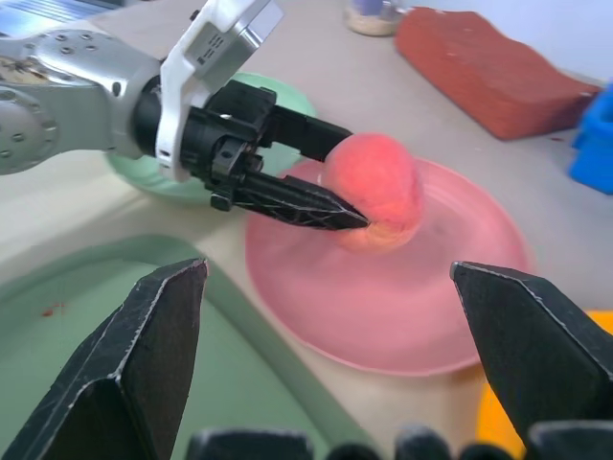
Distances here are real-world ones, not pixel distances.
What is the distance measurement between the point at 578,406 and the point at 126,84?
219 mm

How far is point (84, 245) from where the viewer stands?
281 millimetres

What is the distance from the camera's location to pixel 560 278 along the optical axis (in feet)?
0.92

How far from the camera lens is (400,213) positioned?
0.672ft

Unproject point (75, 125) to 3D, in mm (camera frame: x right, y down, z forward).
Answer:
(-122, -57, 202)

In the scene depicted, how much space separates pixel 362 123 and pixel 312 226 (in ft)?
0.76

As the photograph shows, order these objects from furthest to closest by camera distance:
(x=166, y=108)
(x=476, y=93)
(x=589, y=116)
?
(x=476, y=93) → (x=589, y=116) → (x=166, y=108)

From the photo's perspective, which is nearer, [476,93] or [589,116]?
[589,116]

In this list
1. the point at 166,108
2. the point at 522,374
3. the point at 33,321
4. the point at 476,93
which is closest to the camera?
the point at 522,374

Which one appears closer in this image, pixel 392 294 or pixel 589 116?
pixel 392 294

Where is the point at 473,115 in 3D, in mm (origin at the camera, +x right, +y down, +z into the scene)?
(187, -125, 410)

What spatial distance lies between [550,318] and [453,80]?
42.8cm

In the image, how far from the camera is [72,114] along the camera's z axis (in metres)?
0.20

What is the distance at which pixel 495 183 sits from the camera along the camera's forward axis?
1.148ft

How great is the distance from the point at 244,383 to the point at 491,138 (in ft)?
1.15

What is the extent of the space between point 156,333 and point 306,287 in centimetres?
18.8

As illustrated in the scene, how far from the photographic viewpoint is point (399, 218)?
0.21 meters

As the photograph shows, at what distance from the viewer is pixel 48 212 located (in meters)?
0.30

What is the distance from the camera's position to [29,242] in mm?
282

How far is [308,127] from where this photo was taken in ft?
0.81

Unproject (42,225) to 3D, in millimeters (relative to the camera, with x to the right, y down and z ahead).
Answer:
(-204, -3, 294)

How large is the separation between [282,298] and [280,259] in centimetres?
3.2
